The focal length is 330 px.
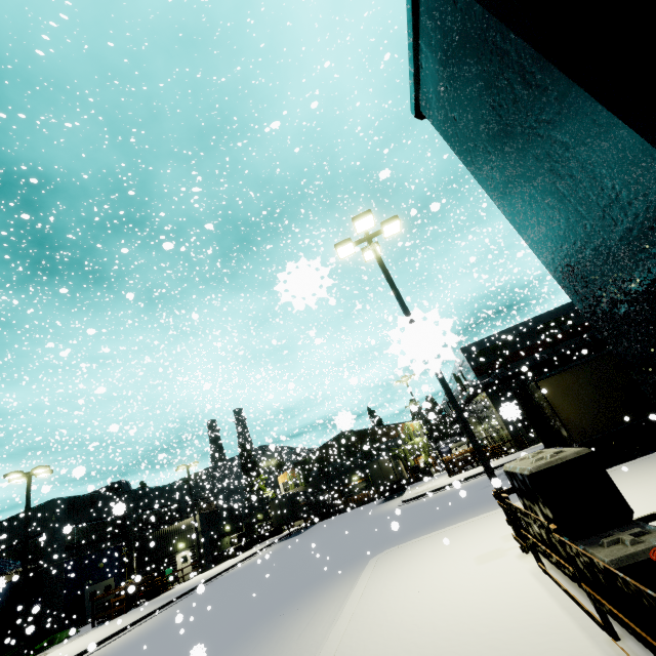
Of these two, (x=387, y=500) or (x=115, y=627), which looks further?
(x=387, y=500)

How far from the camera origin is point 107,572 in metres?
30.5

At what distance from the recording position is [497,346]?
34.2 meters

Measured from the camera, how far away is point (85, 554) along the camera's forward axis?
29203 mm

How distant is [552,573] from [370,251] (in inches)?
396

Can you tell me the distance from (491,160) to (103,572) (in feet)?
140

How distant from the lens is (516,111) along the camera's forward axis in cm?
160

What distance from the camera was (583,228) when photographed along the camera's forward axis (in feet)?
4.94

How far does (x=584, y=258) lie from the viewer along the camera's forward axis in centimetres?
158

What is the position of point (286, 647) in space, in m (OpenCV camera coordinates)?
(-0.99, 7.62, 7.83)

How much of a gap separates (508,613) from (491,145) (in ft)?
21.8

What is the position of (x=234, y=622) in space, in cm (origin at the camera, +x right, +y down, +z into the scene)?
(-332, 1044, 1162)

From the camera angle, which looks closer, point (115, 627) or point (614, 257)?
point (614, 257)

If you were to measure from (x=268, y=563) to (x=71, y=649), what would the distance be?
35.9 ft

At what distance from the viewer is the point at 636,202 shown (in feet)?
3.97

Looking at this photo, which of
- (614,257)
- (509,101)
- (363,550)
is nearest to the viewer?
(614,257)

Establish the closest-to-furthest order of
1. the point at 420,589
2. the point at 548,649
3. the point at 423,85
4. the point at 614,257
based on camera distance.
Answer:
1. the point at 614,257
2. the point at 423,85
3. the point at 548,649
4. the point at 420,589

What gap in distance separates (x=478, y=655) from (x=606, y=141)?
611 cm

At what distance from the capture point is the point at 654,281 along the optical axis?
4.19 ft

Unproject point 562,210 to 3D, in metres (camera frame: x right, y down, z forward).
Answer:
(1.13, -0.57, 1.59)

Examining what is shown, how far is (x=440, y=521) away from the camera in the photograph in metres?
15.0

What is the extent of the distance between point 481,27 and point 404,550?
13.3m

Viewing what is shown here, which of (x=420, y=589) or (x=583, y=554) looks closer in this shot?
(x=583, y=554)
